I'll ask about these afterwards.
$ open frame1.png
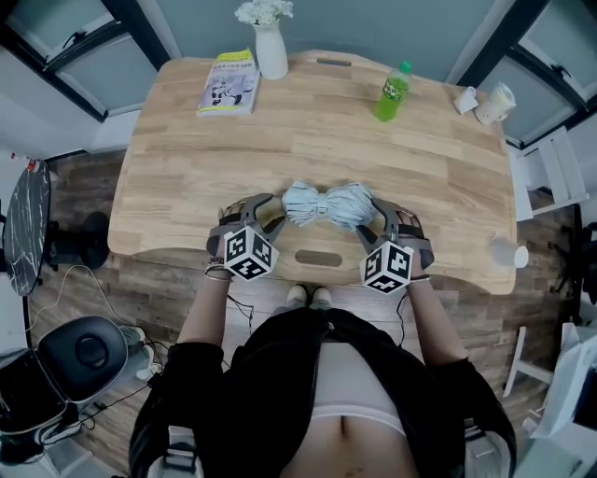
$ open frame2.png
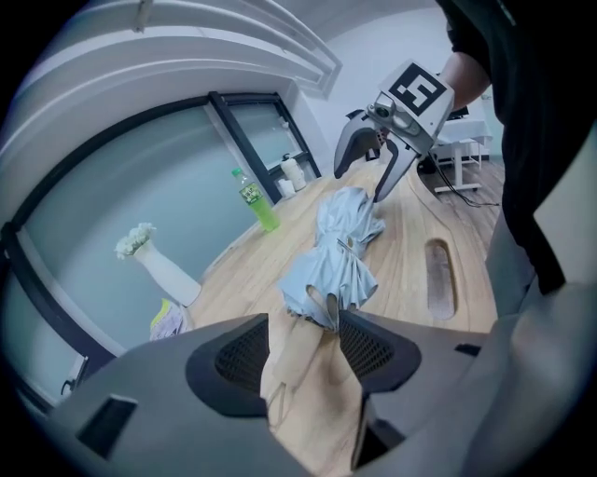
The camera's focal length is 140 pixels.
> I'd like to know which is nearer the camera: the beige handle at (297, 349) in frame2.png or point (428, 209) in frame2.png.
the beige handle at (297, 349) in frame2.png
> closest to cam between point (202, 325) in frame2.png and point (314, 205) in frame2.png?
point (202, 325) in frame2.png
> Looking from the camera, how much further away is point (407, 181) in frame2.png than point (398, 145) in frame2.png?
16.2 cm
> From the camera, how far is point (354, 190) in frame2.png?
22.0 cm
